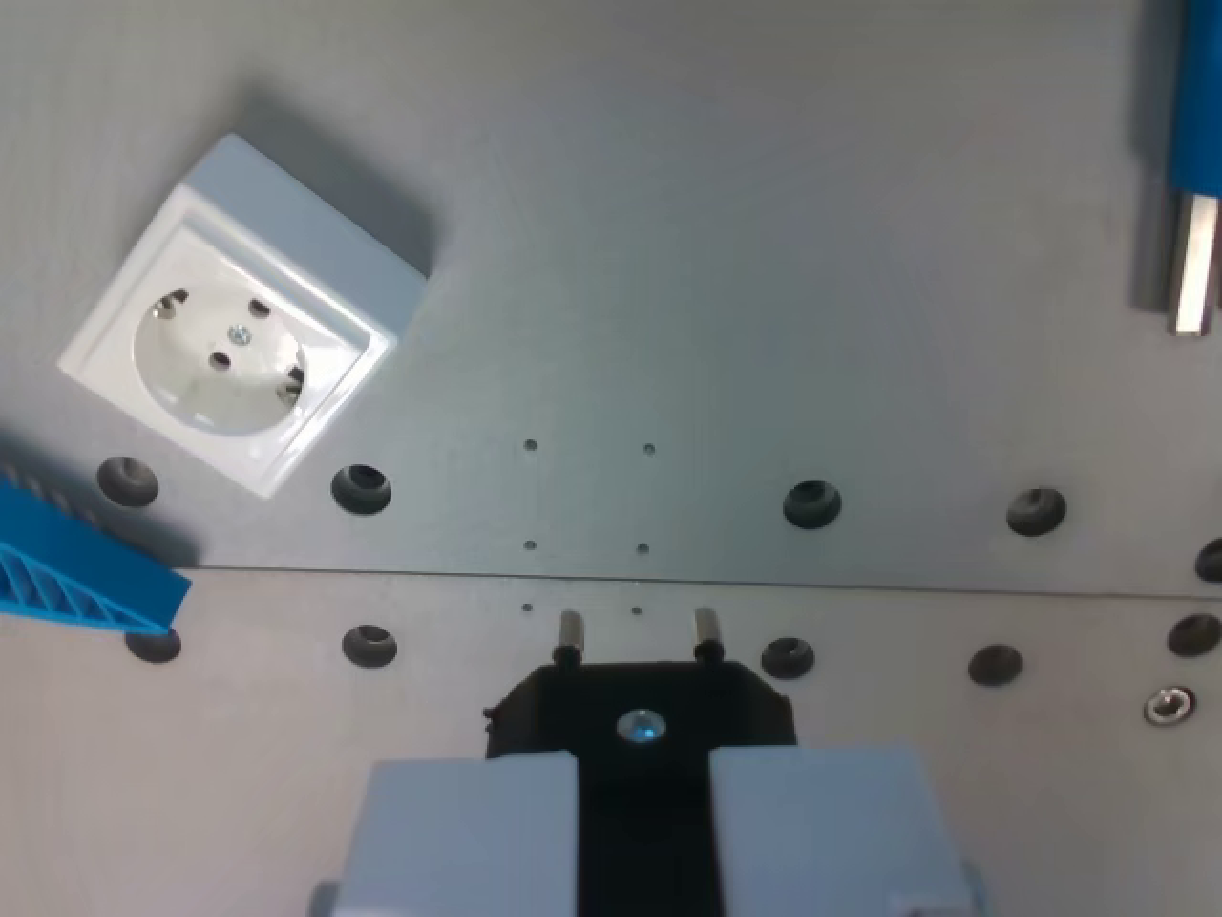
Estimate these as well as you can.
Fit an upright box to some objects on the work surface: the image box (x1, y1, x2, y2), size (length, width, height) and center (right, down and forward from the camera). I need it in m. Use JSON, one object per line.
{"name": "white power socket", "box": [59, 136, 426, 497], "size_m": [0.060, 0.059, 0.050], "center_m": [-0.091, -0.037, 0.302]}

